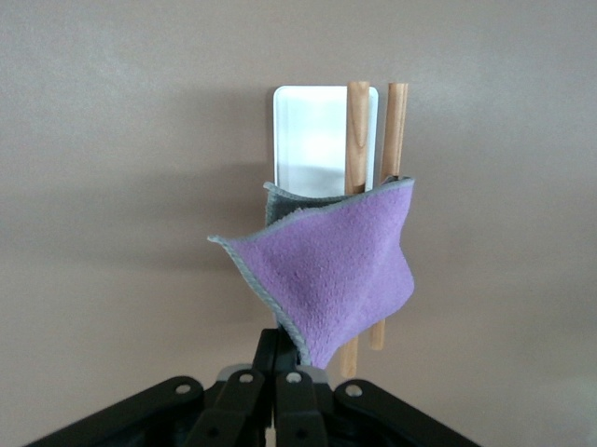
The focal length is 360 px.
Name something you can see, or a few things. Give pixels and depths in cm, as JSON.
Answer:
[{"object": "towel", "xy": [337, 274], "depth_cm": 16.5}]

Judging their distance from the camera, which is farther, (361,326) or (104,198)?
(104,198)

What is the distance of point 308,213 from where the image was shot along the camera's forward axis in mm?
176

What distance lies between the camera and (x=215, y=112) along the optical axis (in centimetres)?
34.0

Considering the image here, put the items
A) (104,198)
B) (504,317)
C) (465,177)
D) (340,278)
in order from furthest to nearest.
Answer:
1. (504,317)
2. (465,177)
3. (104,198)
4. (340,278)

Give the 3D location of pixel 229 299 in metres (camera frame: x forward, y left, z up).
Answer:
(0.407, 0.081, -0.081)

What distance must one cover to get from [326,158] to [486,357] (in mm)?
402

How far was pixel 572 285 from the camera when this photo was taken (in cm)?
53.4

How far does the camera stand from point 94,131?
321mm

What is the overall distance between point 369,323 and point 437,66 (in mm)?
310

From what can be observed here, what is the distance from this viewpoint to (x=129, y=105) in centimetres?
32.1

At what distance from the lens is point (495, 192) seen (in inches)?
17.62

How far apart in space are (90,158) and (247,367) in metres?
0.289

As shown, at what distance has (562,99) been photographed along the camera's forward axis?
1.402 ft

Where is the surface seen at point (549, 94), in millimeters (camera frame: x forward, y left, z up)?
(421, -292, 157)

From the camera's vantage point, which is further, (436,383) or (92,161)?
(436,383)

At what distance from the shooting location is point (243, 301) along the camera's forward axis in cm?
41.3

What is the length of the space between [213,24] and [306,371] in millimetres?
308
